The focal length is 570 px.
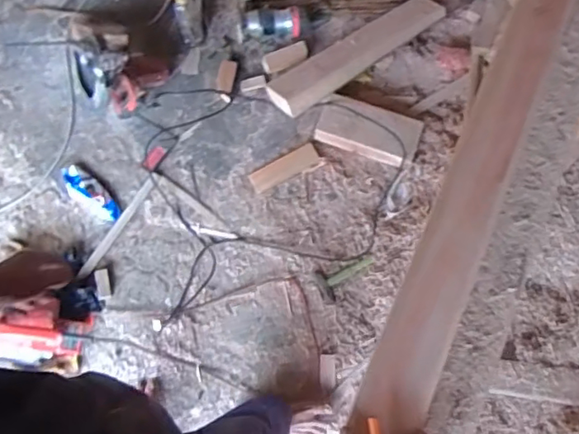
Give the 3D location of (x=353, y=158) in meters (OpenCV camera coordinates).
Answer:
(0.172, -0.155, 1.510)

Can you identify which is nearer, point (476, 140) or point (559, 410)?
point (476, 140)

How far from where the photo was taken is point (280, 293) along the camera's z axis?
141.6cm

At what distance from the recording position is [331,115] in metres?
1.50

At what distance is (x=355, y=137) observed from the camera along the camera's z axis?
1481mm

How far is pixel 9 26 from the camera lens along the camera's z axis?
1.62 m

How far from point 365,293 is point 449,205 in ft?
2.27

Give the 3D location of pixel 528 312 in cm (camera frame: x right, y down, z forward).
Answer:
(53.9, 21.6, 128.0)

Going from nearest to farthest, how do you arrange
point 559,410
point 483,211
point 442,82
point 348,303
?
point 483,211 → point 559,410 → point 348,303 → point 442,82

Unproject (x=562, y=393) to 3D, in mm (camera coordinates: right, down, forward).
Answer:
(544, 352, 1130)

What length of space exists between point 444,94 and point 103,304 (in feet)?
3.44

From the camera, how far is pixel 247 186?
1501mm

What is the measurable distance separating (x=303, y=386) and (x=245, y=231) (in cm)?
41.1

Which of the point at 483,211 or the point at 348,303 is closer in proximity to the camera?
the point at 483,211

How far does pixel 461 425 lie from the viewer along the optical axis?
685 millimetres

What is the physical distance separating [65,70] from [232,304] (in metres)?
0.81

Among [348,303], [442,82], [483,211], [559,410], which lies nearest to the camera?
[483,211]

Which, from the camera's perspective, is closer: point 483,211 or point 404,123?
point 483,211

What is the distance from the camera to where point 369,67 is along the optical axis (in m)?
1.55

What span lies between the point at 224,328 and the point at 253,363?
0.361ft

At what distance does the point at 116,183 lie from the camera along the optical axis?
1.50m

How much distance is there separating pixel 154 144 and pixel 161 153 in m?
0.03

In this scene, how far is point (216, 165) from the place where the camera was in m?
1.51
